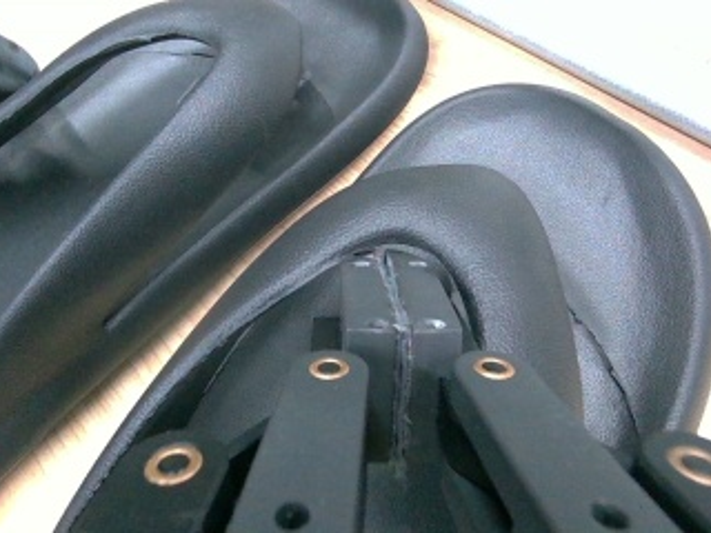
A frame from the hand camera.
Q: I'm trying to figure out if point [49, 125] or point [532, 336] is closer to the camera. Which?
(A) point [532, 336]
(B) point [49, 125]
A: A
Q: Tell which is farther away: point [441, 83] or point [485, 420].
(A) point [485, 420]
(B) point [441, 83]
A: B
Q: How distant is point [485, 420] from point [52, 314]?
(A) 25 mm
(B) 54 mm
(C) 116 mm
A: C
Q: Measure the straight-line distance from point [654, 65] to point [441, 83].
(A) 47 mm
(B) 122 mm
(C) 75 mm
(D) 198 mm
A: C
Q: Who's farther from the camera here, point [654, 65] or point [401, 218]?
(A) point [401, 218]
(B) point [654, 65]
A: B
